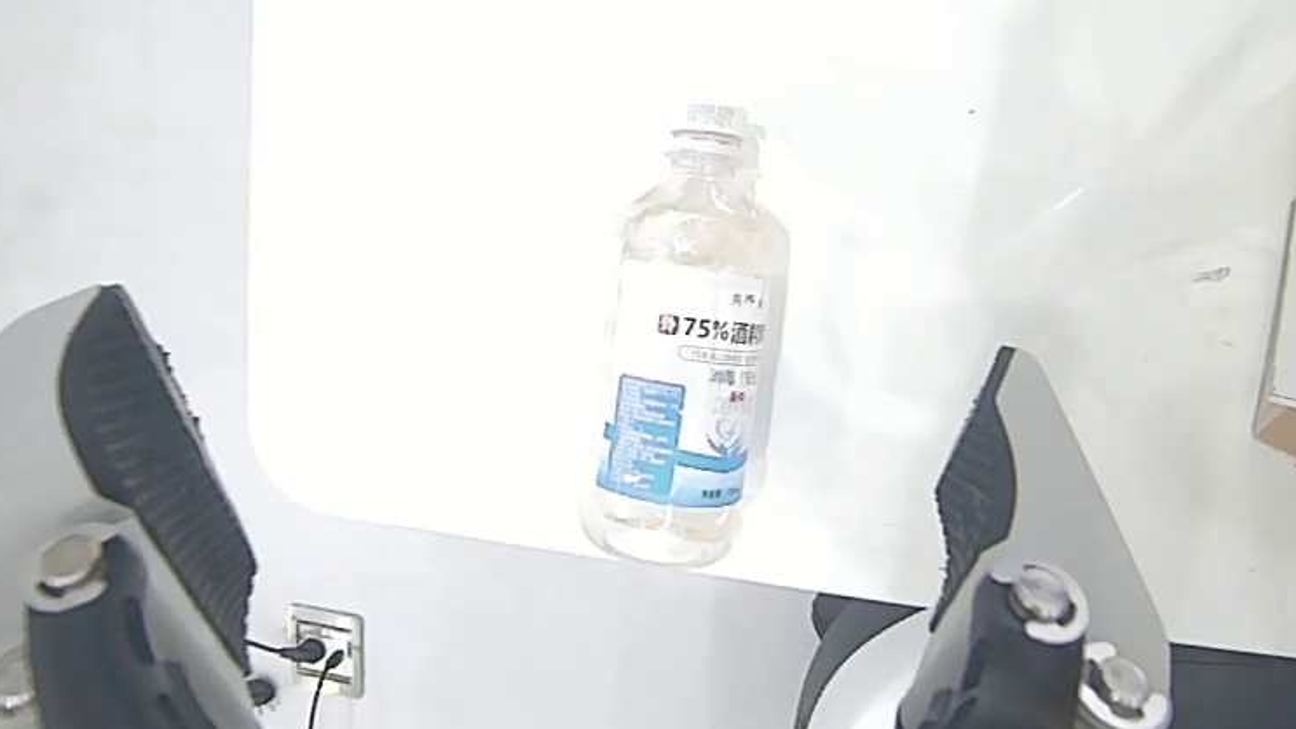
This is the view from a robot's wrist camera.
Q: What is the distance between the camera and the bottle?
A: Roughly 12.3 inches
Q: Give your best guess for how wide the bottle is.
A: Roughly 2.5 inches
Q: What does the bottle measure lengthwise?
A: Roughly 7.0 inches
